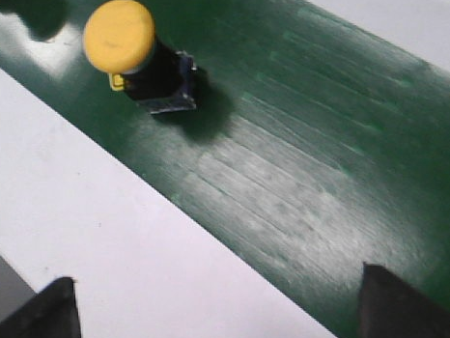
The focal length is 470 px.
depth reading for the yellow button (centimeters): 21.8
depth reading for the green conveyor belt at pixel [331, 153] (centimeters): 26.5
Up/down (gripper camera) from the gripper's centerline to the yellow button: up
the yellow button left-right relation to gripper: left
